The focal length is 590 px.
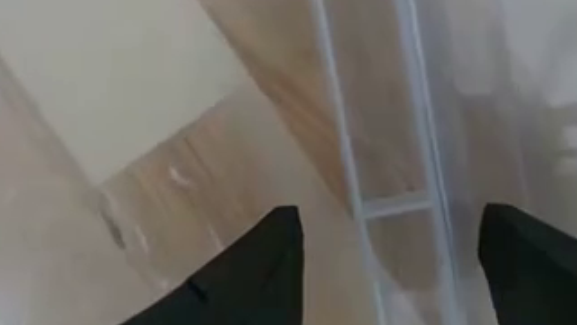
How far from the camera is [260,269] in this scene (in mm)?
78

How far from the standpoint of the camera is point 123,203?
0.346 feet

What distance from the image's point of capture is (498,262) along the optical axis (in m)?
0.095

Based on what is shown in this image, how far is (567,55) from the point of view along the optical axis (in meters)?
0.090

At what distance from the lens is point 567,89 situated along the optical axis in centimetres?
9.1

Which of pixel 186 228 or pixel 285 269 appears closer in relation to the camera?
pixel 285 269

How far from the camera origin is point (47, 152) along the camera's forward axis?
4.10 inches

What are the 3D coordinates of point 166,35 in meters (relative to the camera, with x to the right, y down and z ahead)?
(-0.020, -0.021, 0.097)

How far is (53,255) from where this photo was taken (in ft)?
0.359

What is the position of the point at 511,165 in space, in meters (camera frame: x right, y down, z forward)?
(0.038, 0.000, 0.096)

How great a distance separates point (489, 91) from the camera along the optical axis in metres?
0.093

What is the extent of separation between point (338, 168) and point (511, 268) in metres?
0.033

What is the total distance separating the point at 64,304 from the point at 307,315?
0.147 feet

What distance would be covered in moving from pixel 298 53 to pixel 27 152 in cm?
5.0

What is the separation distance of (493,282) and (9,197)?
0.282 feet

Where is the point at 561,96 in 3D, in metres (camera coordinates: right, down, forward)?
(0.045, -0.011, 0.091)

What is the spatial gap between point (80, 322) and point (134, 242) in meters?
0.020

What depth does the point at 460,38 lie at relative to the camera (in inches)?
3.63

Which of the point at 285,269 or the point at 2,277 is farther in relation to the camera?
the point at 2,277
